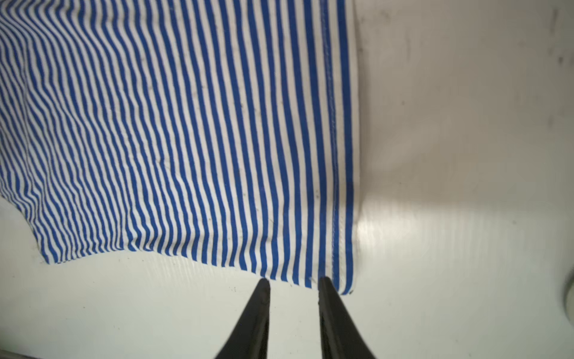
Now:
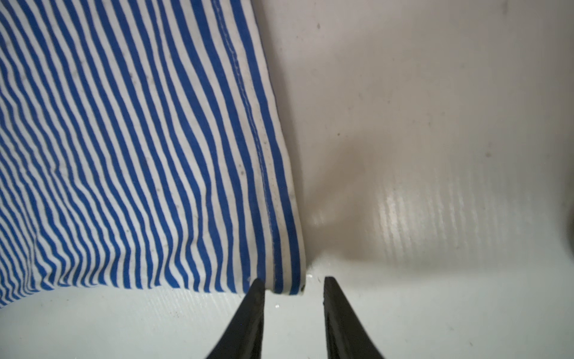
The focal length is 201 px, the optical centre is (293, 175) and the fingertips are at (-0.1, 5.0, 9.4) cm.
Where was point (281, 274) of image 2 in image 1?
[337, 280]
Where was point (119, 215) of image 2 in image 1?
[206, 206]
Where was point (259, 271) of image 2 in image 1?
[320, 274]
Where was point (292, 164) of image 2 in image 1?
[359, 198]
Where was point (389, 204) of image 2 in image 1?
[427, 241]
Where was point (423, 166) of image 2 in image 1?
[460, 220]
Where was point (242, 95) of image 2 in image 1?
[332, 141]
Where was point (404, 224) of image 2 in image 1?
[435, 258]
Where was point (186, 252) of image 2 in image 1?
[260, 246]
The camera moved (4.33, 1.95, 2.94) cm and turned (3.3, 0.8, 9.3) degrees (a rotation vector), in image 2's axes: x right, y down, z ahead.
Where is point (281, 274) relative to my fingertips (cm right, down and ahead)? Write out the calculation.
Same point in image 1: (337, 280)
Lens distortion: small
Corrected for the turn = (337, 280) rotated by (-3.3, -0.8, -9.3) degrees = (353, 286)
Shift in x = 353 - 281 = 72 px
Pixels from centre = 353 - 293 = 60 px
Depth = (focal length * move right - pixels from centre * move ahead) / shift = (201 * 4.33 - 60 * 2.94) / 72 = (870.33 - 176.4) / 72 = 693.93 / 72 = 9.6 cm
Right of the camera ~ -0.6 cm
Down from the camera ~ 4.5 cm
From the fingertips = (right, down, depth) - fingertips = (-0.6, 4.5, 9.6) - (-0.1, 5.0, 9.4) = (-0.5, -0.5, 0.2) cm
Between the fingers? yes
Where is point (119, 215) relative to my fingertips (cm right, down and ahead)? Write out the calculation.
Same point in image 1: (206, 206)
Lens distortion: small
Corrected for the turn = (206, 206) rotated by (-3.3, -0.8, -9.3) degrees = (209, 232)
Shift in x = 209 - 119 = 90 px
Pixels from centre = 209 - 293 = -84 px
Depth = (focal length * move right - pixels from centre * move ahead) / shift = (201 * 4.33 - (-84) * 2.94) / 90 = (870.33 - (-246.96)) / 90 = 1117.29 / 90 = 12.4 cm
Right of the camera = (x - centre x) * depth / focal length = (119 - 293) * 12.4 / 201 = -10.7 cm
Down from the camera = (y - centre y) * depth / focal length = (215 - 175) * 12.4 / 201 = 2.5 cm
From the fingertips = (right, down, depth) - fingertips = (-10.7, 2.5, 12.4) - (-0.1, 5.0, 9.4) = (-10.6, -2.5, 3.0) cm
Between the fingers? no
